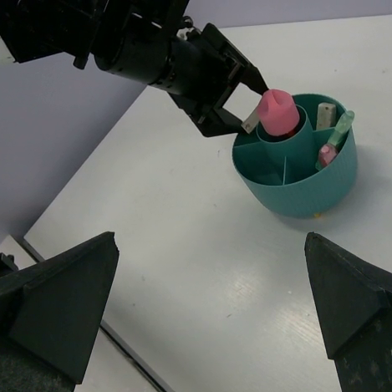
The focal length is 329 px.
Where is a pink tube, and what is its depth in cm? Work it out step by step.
Position in the image: (276, 111)
Edges: (268, 90), (287, 134)
Span in the image = √((287 - 268)² + (134 - 90)²) = 48 px
True span ≈ 5.1 cm
Distance from the camera = focal length × true span / span in the image = 329 × 5.1 / 48 = 35.0 cm
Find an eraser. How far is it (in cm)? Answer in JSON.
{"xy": [325, 115], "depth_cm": 40.5}
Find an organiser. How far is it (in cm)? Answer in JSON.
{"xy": [315, 188], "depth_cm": 36.5}
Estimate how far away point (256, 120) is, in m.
0.406
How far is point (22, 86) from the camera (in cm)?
69.5
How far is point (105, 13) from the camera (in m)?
0.257
